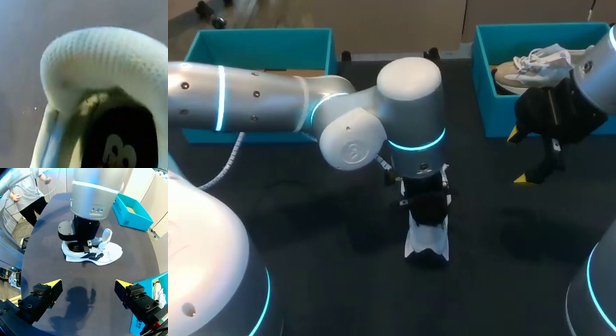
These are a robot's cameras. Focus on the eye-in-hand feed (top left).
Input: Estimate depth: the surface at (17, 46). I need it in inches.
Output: 8.1 inches
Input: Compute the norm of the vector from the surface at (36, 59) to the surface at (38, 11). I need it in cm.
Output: 10.1 centimeters
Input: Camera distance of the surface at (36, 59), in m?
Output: 0.187 meters
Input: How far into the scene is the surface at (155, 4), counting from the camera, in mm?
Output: 172 millimeters
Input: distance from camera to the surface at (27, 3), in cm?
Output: 24.2 centimeters
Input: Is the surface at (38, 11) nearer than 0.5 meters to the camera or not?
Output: Yes
